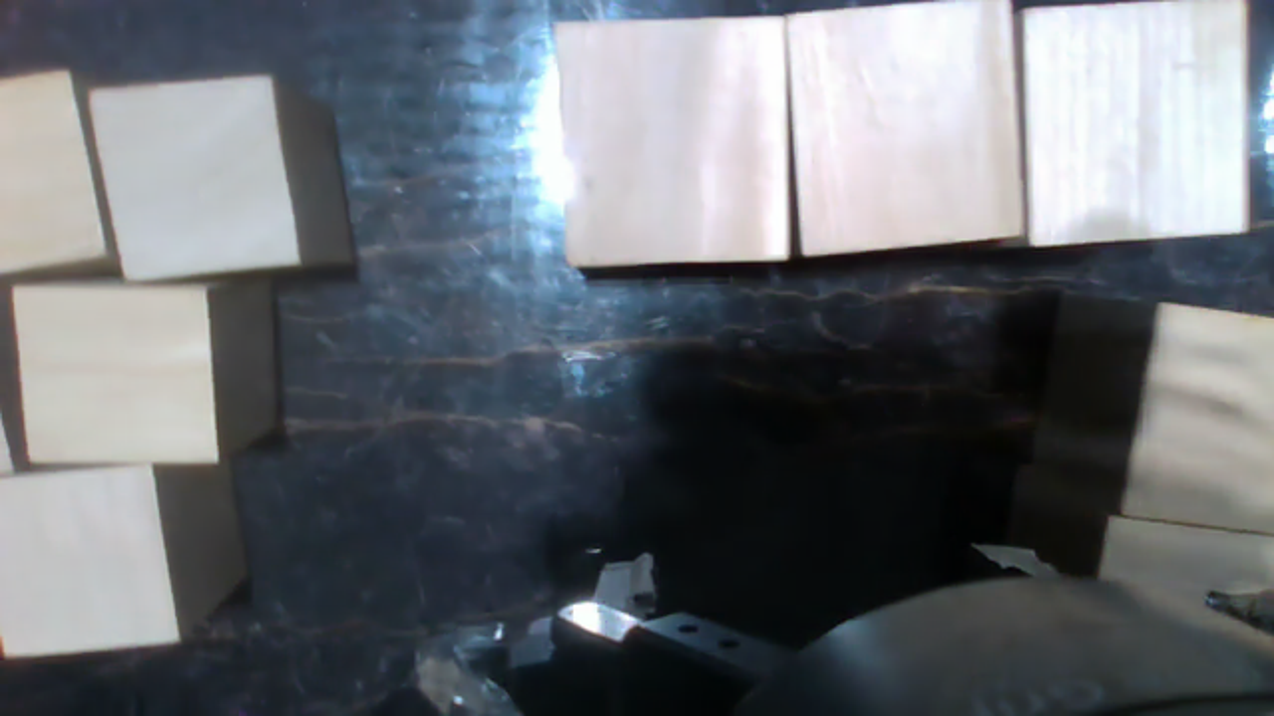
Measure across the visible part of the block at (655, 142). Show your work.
Real size ≈ 5.6 cm
Opposite edges: (565, 145), (786, 138)
Size in the image = sqrt((786 - 565)^2 + (145 - 138)^2) = 221 px
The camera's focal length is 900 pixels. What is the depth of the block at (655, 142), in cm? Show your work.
Depth = focal length * real size / size in the image = 900 * 5.6 / 221 = 22.8 cm
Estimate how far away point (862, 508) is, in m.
0.303
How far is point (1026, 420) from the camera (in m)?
0.301
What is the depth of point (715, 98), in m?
0.229
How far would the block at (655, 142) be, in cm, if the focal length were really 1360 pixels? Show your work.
Depth = focal length * real size / size in the image = 1360 * 5.6 / 221 = 34.5 cm
